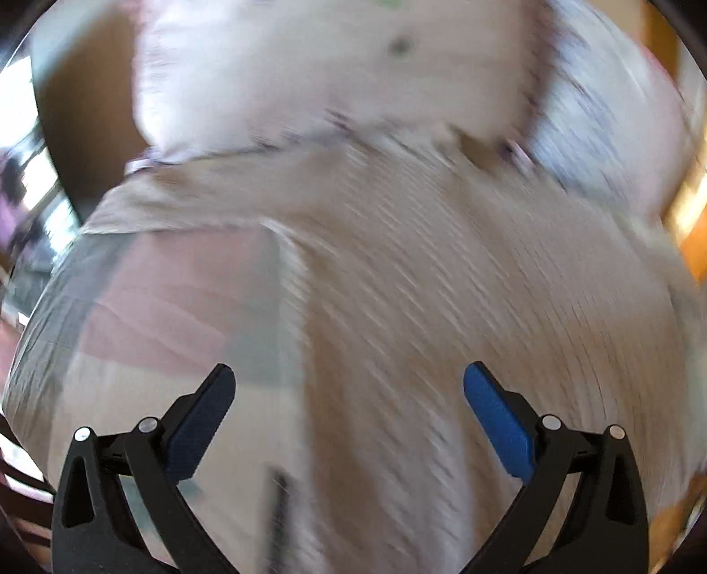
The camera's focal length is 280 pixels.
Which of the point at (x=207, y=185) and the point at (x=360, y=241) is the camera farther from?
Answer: That would be the point at (x=207, y=185).
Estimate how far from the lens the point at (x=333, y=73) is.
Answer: The depth is 26 cm.
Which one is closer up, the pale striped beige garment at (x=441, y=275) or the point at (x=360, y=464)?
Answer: The point at (x=360, y=464) is nearer the lens.
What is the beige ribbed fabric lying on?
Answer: It is lying on a seat-like surface with pink, grey and cream patches.
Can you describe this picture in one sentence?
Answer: A blurry wrist or hand-held gripper view shows two black fingers with blue pads in front of a beige ribbed cloth draped over a seat with a color-block pattern, with pale patterned cushions behind it.
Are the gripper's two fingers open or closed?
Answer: Open
